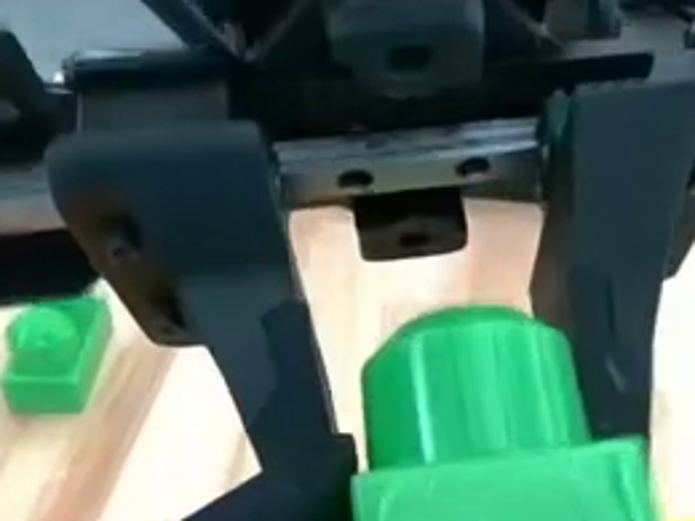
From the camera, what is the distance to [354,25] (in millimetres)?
129

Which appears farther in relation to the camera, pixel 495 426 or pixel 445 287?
pixel 445 287

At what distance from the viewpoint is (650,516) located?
8.6 cm

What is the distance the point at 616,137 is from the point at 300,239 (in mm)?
402

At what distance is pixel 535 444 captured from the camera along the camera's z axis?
9.4cm

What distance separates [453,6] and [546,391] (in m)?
0.061

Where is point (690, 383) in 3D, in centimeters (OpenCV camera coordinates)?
(17.2, 6.1, 40.9)

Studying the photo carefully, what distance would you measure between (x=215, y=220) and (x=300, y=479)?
0.150 feet

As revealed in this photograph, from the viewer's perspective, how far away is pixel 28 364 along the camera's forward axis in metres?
0.388

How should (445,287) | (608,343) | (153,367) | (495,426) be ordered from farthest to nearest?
(445,287)
(153,367)
(608,343)
(495,426)

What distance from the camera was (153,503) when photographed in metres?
0.353

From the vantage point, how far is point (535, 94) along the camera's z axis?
14.2 cm

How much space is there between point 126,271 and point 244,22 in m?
0.042

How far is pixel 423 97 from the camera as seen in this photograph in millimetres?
142

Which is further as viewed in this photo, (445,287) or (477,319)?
(445,287)

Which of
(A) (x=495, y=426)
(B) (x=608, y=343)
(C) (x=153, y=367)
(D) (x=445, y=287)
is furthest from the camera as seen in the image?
(D) (x=445, y=287)

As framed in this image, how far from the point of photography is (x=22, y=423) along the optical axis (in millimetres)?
392

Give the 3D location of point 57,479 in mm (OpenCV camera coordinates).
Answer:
(-113, 88, 365)

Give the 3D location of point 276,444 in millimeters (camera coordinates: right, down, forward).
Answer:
(-9, 25, 120)

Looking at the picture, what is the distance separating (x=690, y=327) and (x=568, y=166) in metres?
0.361

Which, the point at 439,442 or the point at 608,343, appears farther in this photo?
the point at 608,343

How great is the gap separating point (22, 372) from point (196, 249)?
29.0 centimetres

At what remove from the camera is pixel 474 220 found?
542mm
